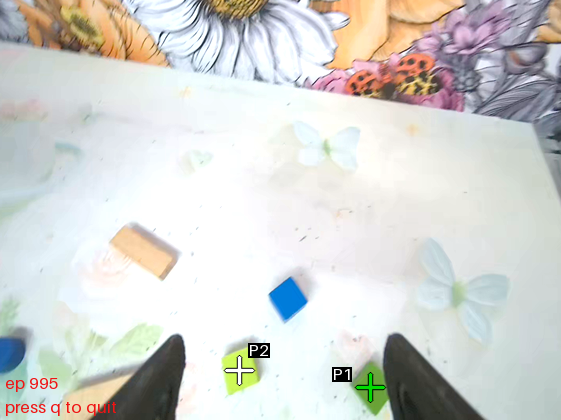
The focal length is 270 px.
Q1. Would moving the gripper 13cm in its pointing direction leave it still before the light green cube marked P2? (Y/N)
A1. N.

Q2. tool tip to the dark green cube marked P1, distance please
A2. 21.2cm.

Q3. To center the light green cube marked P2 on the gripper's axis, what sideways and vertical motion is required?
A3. Left by 4.0cm, then down by 16.2cm.

